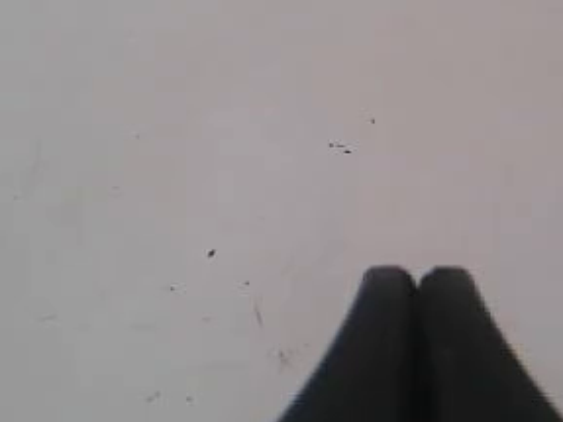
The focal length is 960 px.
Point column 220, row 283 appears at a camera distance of 11.3 in.
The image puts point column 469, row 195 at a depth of 11.4 in.
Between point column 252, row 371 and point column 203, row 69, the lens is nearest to point column 252, row 371.
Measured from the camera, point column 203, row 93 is 13.6 in away.
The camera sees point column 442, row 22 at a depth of 13.6 in.
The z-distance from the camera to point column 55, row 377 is 11.0 in.
